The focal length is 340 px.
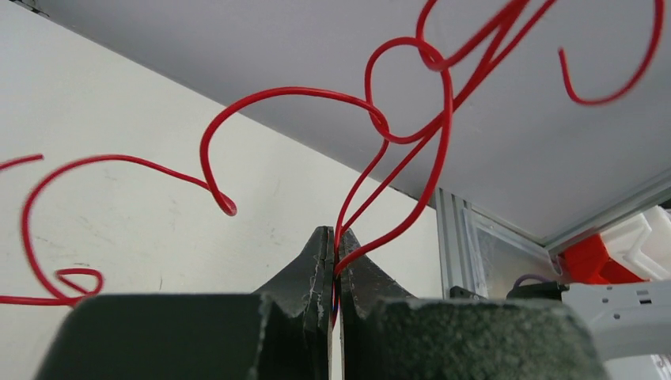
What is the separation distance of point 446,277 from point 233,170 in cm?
35.0

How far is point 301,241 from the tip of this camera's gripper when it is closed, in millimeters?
288

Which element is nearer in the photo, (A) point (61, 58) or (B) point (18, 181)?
(B) point (18, 181)

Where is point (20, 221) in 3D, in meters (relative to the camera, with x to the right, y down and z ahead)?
(-0.283, 0.025, 0.299)

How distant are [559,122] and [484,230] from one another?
0.744ft

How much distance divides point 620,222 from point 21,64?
93.3 cm

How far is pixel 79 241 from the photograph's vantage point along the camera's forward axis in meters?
0.31

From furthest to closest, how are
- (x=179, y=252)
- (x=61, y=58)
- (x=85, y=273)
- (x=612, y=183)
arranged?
(x=612, y=183) → (x=61, y=58) → (x=179, y=252) → (x=85, y=273)

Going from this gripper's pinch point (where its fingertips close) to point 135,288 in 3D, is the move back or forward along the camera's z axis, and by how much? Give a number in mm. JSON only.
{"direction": "forward", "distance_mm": 164}

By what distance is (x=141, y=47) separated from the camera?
525mm

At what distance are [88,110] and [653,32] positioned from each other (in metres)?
0.68

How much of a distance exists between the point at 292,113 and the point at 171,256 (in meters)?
0.32

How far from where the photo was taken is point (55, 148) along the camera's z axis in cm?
34.8

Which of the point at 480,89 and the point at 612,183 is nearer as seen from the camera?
the point at 480,89

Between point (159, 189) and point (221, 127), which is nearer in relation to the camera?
point (159, 189)

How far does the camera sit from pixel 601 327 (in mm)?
324

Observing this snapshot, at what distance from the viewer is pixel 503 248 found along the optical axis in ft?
2.12

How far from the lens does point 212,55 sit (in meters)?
0.52

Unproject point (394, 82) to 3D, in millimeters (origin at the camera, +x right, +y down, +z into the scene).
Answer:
(82, -167, 518)

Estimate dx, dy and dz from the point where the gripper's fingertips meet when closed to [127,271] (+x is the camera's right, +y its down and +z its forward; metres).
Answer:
(-0.197, 0.055, 0.168)

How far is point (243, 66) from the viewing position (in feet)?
1.74

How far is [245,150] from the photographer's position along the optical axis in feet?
1.54

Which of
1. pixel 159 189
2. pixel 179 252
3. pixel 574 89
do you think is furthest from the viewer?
pixel 574 89

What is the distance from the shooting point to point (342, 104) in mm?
557

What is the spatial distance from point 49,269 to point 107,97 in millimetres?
219

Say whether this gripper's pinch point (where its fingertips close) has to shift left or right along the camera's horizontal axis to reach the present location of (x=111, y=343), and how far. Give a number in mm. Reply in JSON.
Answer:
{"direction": "left", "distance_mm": 19}

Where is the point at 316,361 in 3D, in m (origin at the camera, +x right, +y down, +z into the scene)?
(-0.004, 0.030, 0.060)
